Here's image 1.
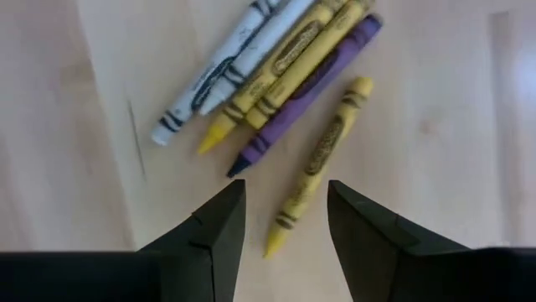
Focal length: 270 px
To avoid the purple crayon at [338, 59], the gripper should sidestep left.
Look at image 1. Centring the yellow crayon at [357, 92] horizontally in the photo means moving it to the left.
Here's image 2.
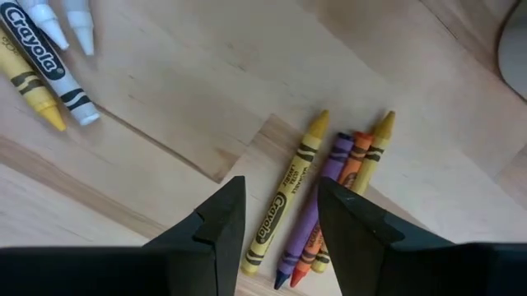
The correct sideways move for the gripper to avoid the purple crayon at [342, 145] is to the left.
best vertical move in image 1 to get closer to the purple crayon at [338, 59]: up
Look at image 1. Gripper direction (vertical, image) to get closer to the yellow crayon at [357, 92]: up.
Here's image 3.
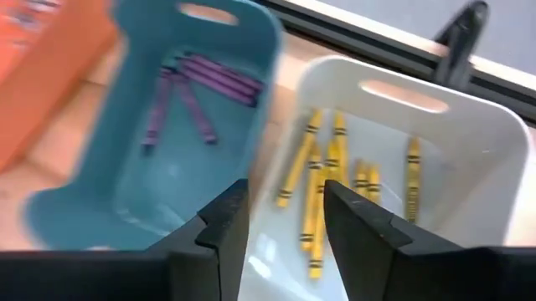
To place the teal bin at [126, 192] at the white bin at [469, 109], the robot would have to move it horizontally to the right in the image.
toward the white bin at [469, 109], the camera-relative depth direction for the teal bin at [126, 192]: closer
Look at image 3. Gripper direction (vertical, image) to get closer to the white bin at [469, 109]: up.
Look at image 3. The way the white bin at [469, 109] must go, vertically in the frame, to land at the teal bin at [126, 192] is down.
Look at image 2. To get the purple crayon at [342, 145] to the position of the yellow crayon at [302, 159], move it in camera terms 1.9 cm left, 0.7 cm down and 0.1 cm back.
